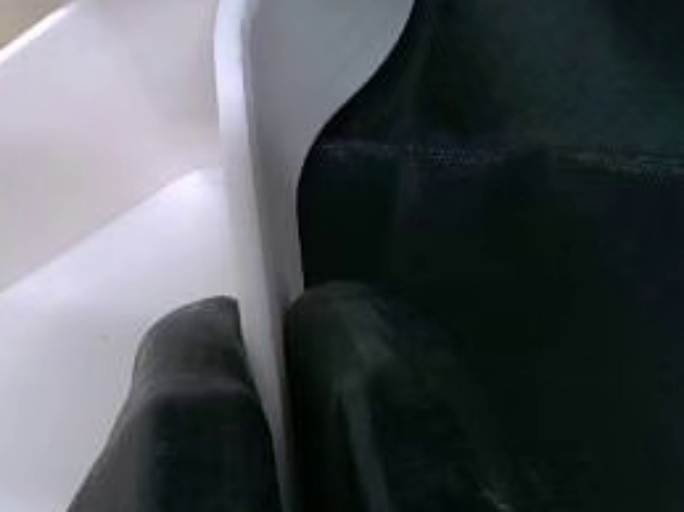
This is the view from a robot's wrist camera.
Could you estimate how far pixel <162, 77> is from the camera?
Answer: ~11.5cm.
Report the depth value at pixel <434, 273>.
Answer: ~12.5cm.
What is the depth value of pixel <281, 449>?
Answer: ~7.7cm.
